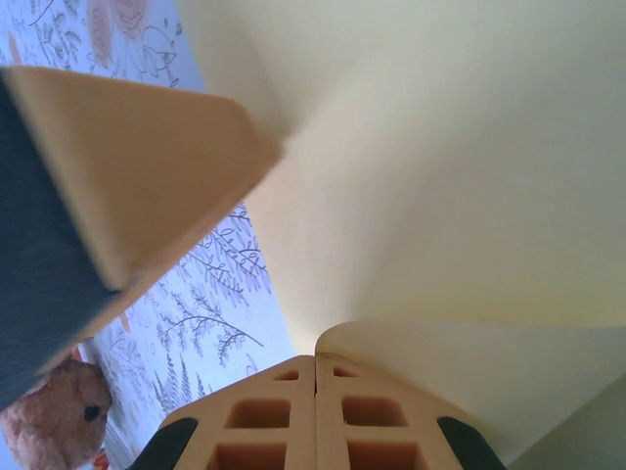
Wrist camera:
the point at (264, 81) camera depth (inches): 3.9
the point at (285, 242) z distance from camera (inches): 4.3
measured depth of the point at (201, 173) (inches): 2.8
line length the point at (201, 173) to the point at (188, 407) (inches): 1.6
